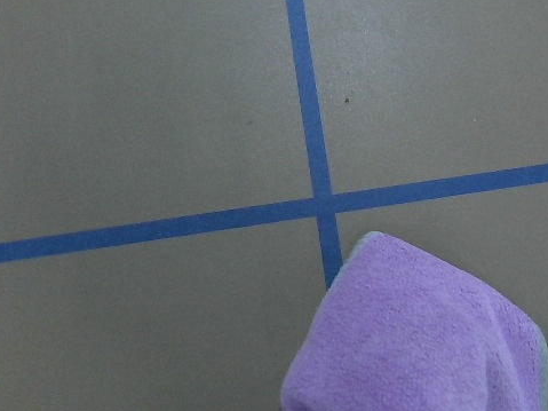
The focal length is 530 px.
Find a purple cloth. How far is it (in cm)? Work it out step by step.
Position in the image: (394, 334)
Endpoints: (296, 355), (546, 355)
Span in the image = 546 − 296 = 250 px
Real span ≈ 11.9 cm
Depth = focal length × real span ÷ span in the image = 530 × 11.9 ÷ 250 = 25.2 cm
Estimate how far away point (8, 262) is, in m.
0.269
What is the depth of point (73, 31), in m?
0.298
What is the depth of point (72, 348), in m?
0.260
